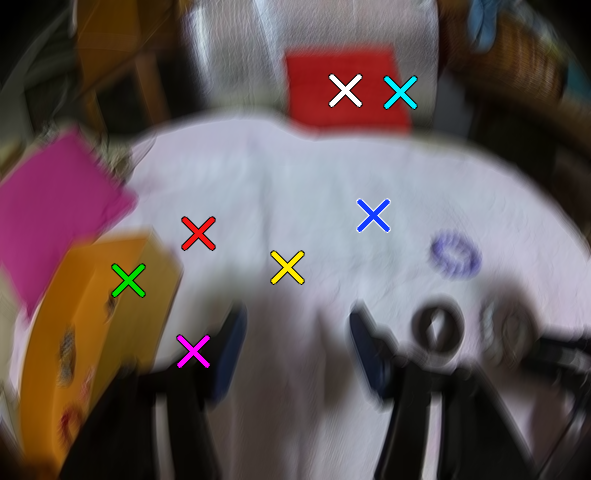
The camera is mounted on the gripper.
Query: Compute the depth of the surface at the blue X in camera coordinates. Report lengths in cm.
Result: 25.3 cm
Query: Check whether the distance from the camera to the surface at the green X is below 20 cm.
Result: yes
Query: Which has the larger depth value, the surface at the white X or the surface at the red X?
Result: the surface at the white X
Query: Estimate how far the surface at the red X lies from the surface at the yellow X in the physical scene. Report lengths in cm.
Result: 13.8 cm
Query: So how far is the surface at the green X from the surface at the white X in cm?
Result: 74.8 cm
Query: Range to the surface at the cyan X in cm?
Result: 57.2 cm
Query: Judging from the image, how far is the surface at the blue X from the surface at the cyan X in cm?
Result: 65.7 cm
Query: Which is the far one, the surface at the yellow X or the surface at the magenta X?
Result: the surface at the yellow X
